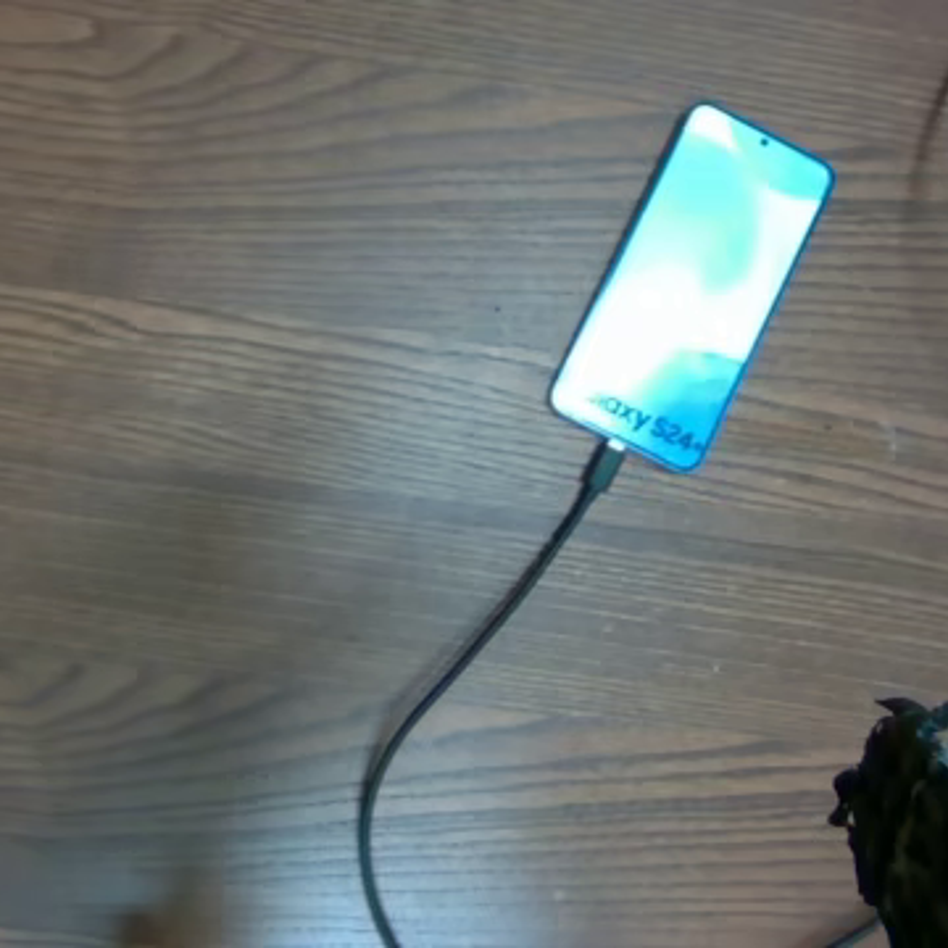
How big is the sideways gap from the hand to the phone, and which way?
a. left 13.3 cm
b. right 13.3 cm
b
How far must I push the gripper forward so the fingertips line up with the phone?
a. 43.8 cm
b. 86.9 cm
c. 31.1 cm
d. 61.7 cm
c
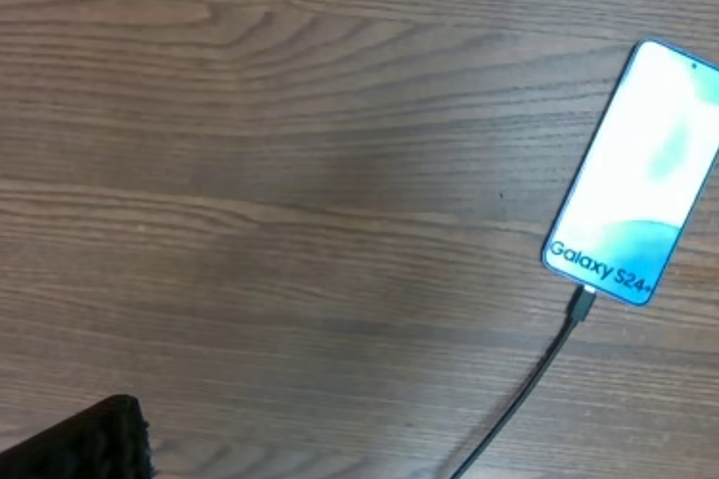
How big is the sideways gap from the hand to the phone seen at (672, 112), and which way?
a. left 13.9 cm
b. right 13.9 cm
b
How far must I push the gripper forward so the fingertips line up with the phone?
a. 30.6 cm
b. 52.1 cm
a
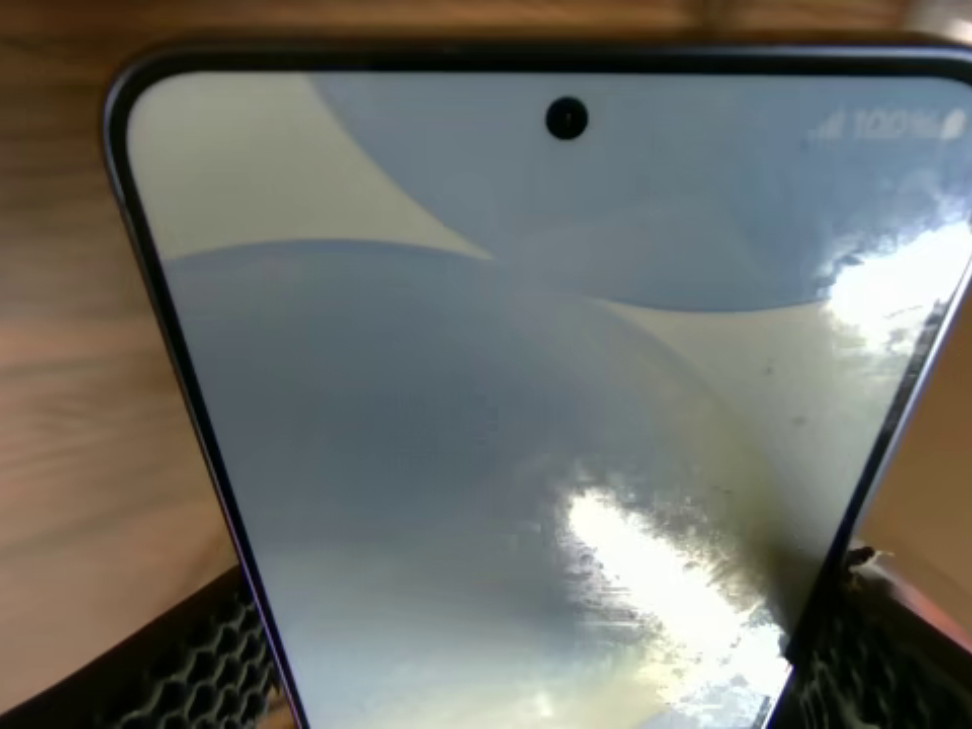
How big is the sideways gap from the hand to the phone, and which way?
right 0.5 cm
